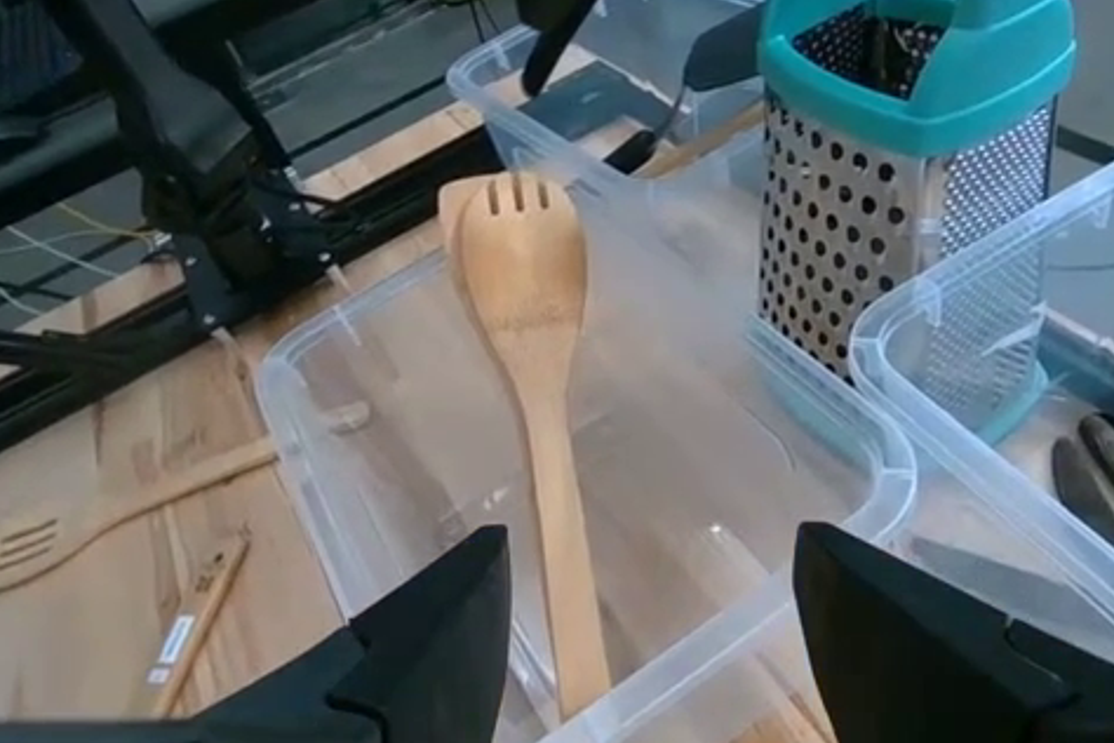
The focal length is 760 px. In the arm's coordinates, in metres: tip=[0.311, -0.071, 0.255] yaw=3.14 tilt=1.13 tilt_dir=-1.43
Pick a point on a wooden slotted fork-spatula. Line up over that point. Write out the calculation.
Wooden slotted fork-spatula: at (529, 351)
Where the gripper would land: below the picture
Offset right in the picture ≈ -0.080 m
Offset up in the picture ≈ 0.206 m
Picture right, in the arm's axes = (cos(yaw), sin(yaw)) = (cos(3.14), sin(3.14)) = (-1.000, 0.002)
Picture up, in the arm's axes = (-sin(yaw), cos(yaw)) = (-0.002, -1.000)
Move = offset right × picture right + offset up × picture up = -0.080 × (-1.000, 0.002) + 0.206 × (-0.002, -1.000) = (0.080, -0.206) m
Goal = tip + move = (0.311, -0.071) + (0.080, -0.206) = (0.391, -0.277) m
Length of the move = √(0.080² + (-0.206)²) = 0.221 m
Lined up to begin with (within 0.02 m)? 0.221 ≥ 0.02, so no
